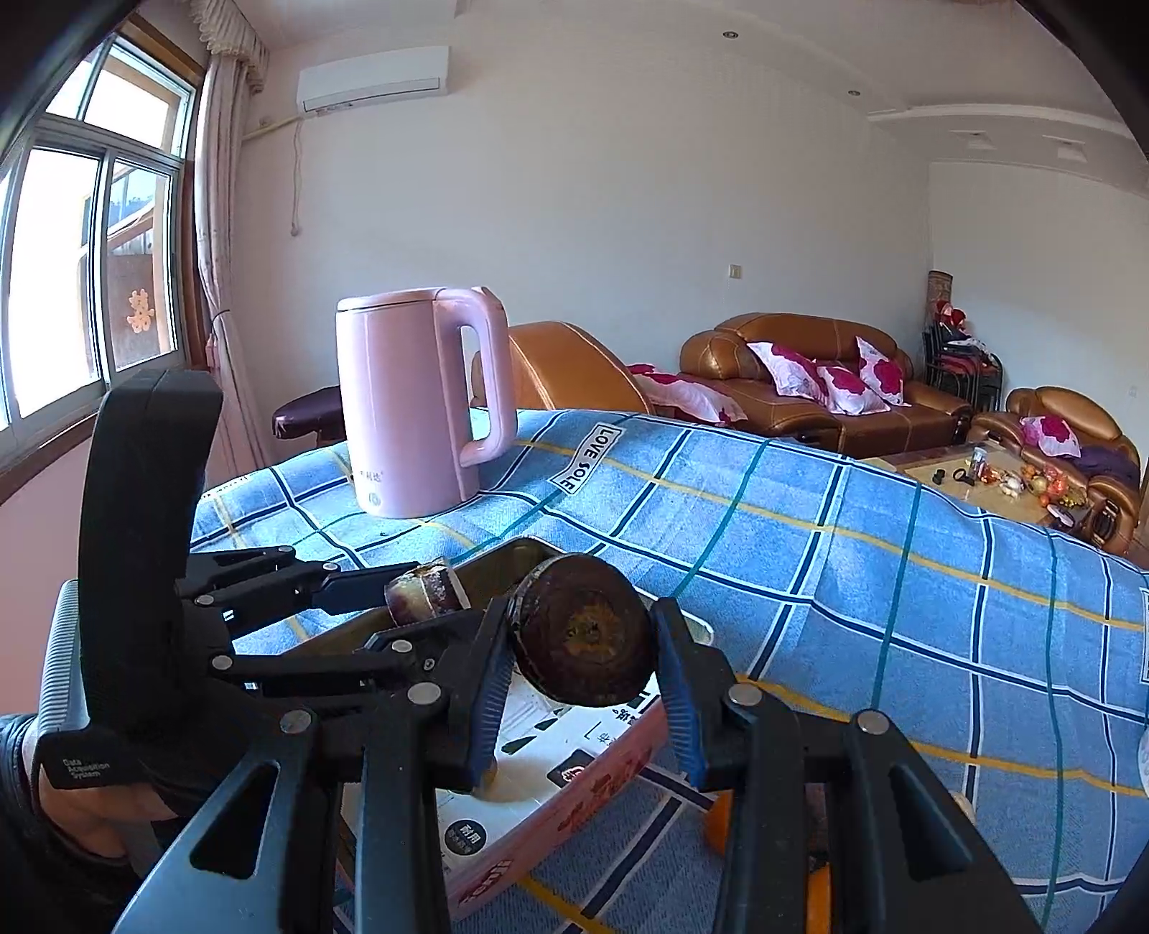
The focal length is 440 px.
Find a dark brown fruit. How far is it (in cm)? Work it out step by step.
Location: (580, 623)
Opposite edges: (514, 648), (647, 615)
Span in pixels = sqrt((647 - 514)^2 + (648 - 615)^2) = 137 px
Real span: about 3.4 cm
Distance from the camera = focal length * real span / span in pixels = 440 * 3.4 / 137 = 10.9 cm
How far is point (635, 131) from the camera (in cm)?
186.3
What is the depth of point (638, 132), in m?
1.87
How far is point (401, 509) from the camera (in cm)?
40.2
